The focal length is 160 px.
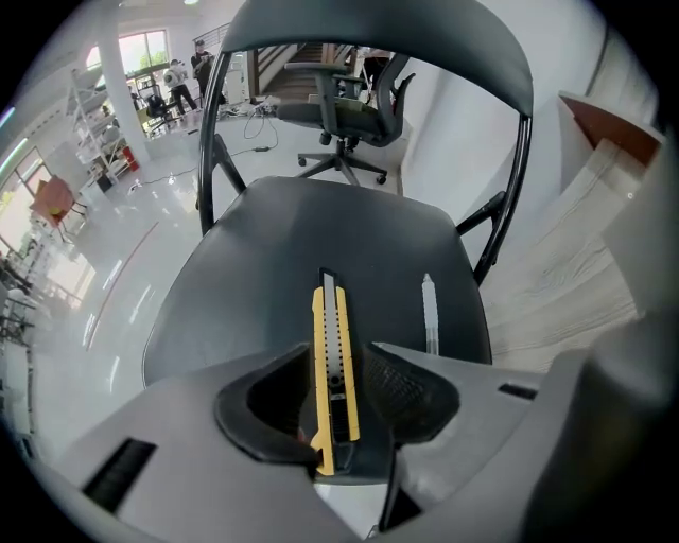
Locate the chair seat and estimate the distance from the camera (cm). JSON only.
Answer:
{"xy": [309, 234], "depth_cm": 18.9}

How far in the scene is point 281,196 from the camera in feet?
0.76

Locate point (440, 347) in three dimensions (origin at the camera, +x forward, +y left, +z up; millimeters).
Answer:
(129, -99, -76)

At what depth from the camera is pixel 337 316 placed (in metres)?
0.13

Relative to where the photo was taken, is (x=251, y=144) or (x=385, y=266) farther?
(x=251, y=144)

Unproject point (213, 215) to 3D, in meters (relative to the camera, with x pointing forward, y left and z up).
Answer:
(0.197, 0.184, 0.078)

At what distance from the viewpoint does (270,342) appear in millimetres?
118

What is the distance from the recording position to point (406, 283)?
166mm

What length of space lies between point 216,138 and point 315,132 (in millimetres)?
1247

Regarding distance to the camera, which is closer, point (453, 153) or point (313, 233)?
point (313, 233)

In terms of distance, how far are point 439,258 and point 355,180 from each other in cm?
75.0

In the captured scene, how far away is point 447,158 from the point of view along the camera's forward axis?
408 mm

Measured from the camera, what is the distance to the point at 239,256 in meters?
0.16

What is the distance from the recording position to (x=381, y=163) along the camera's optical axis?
1050 millimetres

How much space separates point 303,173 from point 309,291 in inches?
33.96

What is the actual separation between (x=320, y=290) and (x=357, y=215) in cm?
13.1

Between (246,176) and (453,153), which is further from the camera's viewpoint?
(246,176)

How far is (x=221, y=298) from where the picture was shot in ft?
0.43
